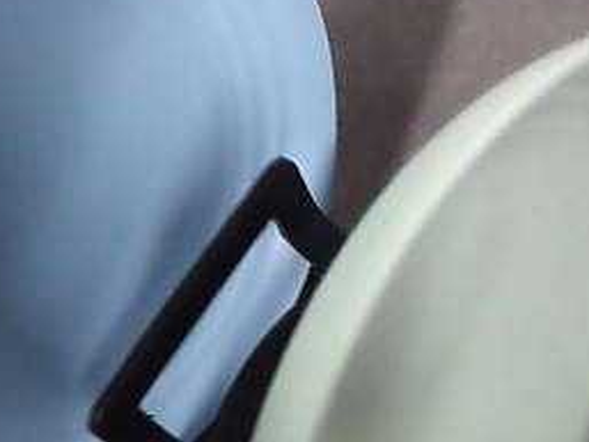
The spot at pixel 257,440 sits 0.182 m from the camera.
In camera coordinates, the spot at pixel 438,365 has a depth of 0.231 m.
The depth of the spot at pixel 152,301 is 0.346 m.
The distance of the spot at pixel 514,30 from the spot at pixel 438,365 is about 0.232 m.
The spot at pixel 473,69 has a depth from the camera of 0.425 m.
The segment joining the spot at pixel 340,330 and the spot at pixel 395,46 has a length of 0.280 m.
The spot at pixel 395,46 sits 0.440 m from the camera.
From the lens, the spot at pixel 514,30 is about 0.430 m away.
